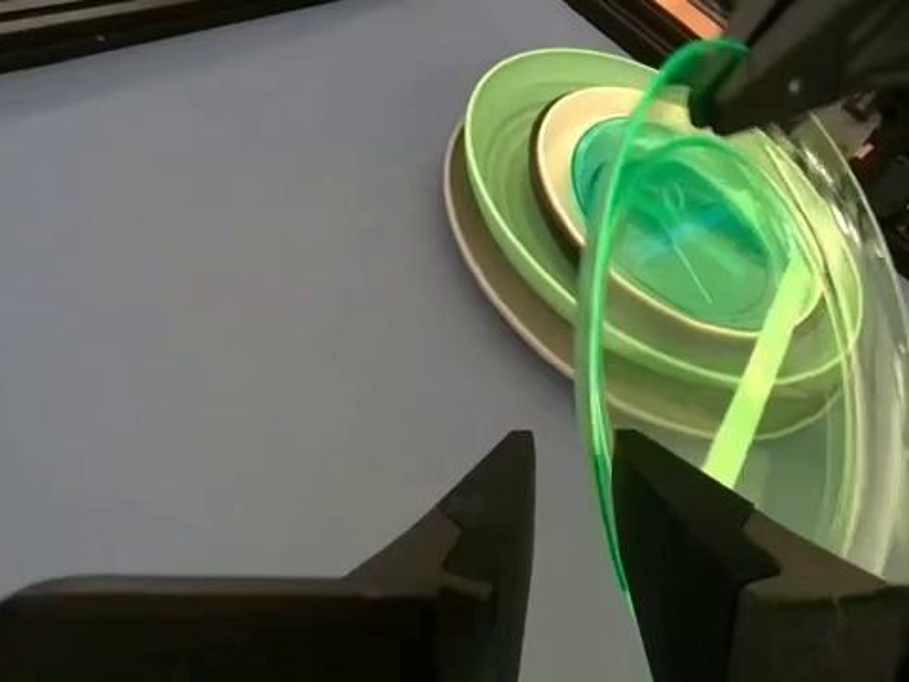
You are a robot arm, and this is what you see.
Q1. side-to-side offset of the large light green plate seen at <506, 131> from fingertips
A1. To be in line with the large light green plate seen at <506, 131>, the fingertips should slide 1.5 cm left.

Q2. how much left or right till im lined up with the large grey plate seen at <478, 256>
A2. To be in line with the large grey plate seen at <478, 256>, the fingertips should slide 2.8 cm left.

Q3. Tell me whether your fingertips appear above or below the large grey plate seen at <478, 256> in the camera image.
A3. The fingertips appear below the large grey plate seen at <478, 256> in the camera image.

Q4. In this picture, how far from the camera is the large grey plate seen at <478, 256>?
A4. In camera coordinates, the large grey plate seen at <478, 256> has a depth of 29.8 cm.

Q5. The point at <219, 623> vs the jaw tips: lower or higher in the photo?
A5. In the photo, the point at <219, 623> appears lower than the jaw tips.

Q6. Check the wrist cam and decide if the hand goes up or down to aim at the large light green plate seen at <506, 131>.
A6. Aiming the end effector at the large light green plate seen at <506, 131> requires, in the camera image, a move up.

